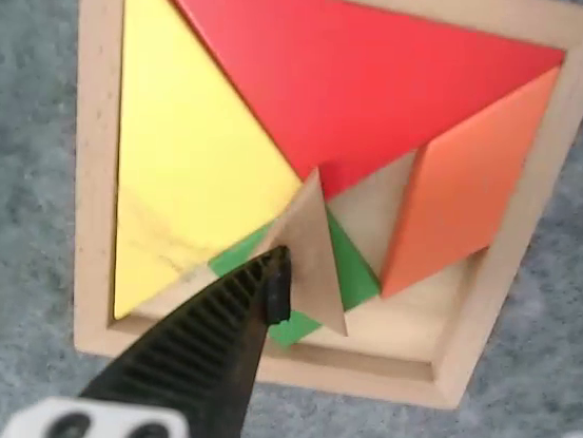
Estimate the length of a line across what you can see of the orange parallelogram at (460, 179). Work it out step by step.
Physical size ≈ 2.7 cm
Edge pixels: (415, 162), (510, 198)
Apparent size = sqrt((510 - 415)^2 + (198 - 162)^2) = 102 px
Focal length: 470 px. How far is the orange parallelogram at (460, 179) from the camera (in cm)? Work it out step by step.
Distance = focal length * physical size / apparent size = 470 * 2.7 / 102 = 12.4 cm
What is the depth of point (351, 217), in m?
0.135
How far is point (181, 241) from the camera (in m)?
0.129
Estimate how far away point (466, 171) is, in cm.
12.2
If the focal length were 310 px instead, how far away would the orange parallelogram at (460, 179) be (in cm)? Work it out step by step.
Distance = focal length * physical size / apparent size = 310 * 2.7 / 102 = 8.2 cm
